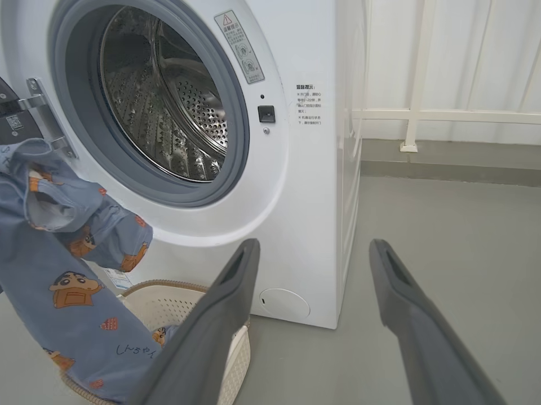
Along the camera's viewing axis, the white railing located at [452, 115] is 38.1 inches out.
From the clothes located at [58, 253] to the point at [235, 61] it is 11.1 inches.
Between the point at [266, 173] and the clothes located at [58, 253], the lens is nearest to the clothes located at [58, 253].
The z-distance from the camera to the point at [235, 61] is 13.2 inches.
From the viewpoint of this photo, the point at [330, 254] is 17.0 inches away.
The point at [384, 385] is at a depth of 18.3 inches.
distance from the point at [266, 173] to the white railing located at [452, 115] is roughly 36.5 inches
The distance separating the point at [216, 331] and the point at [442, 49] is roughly 47.4 inches.
